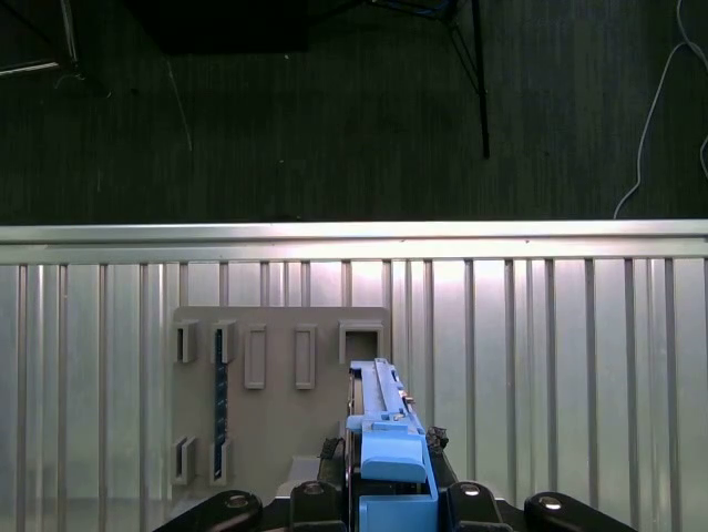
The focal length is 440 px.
- Nearer to camera: point (633, 133), or point (366, 515)?
= point (366, 515)
- Could you estimate how far point (688, 472) is from the camera in mm? Digits only.
= 418
- Which is the far one, point (427, 302) or point (77, 149)?
= point (77, 149)
- depth from camera for point (318, 159)
(in mm) Digits only.
= 1212
- What depth would a depth sensor at the camera report for point (460, 498) in mm? Digits only.
= 108
- How distant is point (688, 472) from point (77, 149) in mm? Digits only.
= 1466
- Can you estimate how far point (318, 159) is from point (633, 133) in mm? Digits only.
= 868
